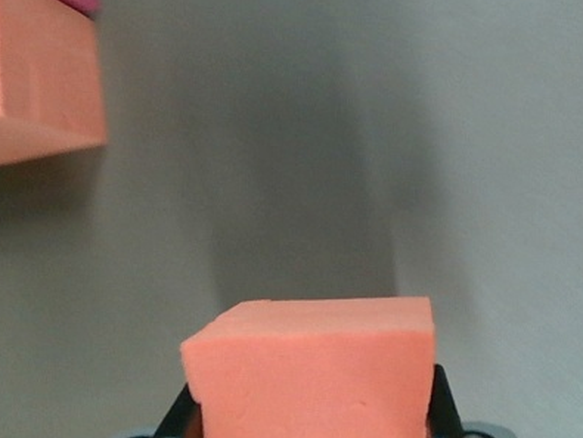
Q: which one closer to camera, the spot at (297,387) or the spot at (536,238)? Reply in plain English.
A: Looking at the spot at (297,387) and the spot at (536,238), the camera sits closer to the spot at (297,387).
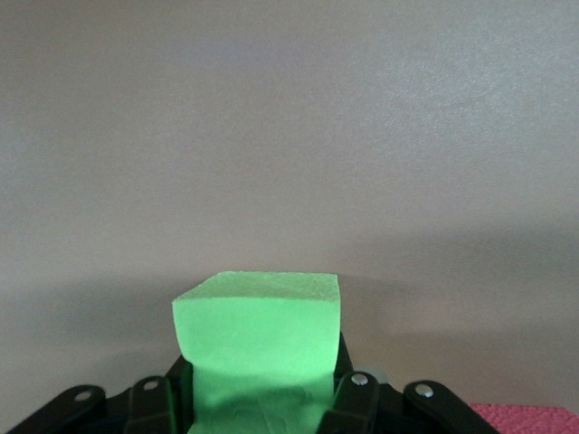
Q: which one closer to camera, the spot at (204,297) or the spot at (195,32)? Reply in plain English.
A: Looking at the spot at (204,297) and the spot at (195,32), the camera sits closer to the spot at (204,297).
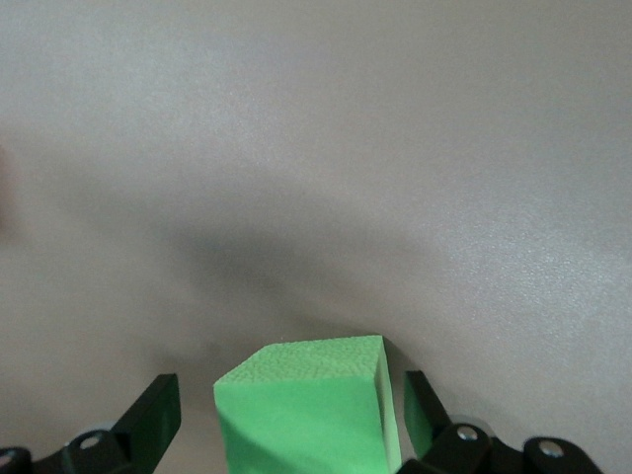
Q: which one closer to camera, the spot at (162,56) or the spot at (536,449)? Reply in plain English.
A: Looking at the spot at (162,56) and the spot at (536,449), the camera sits closer to the spot at (536,449).
